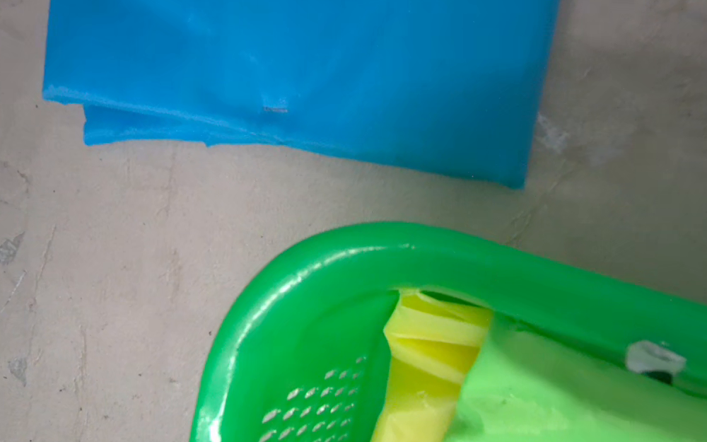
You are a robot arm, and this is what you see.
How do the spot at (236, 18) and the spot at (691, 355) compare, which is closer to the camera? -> the spot at (691, 355)
